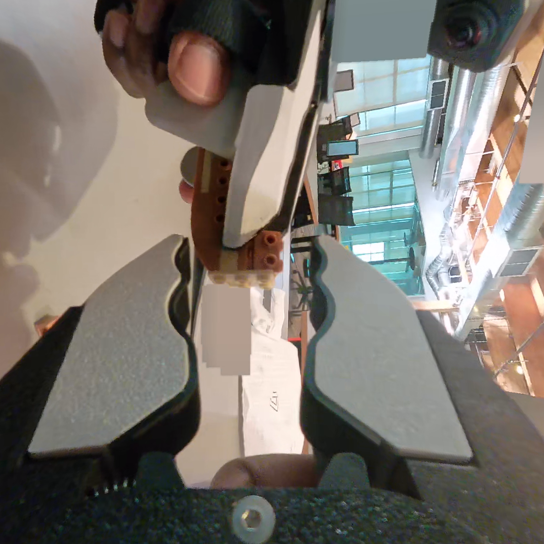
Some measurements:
The difference in camera distance, pixel (18, 189) minus pixel (287, 472), is 76 mm.
The actual distance between pixel (287, 472) and pixel (493, 409) is close to 49 mm.
From where the picture was taken, pixel (2, 531) is about 50 mm away.
As for pixel (493, 409) and pixel (314, 320), the farther away is pixel (314, 320).
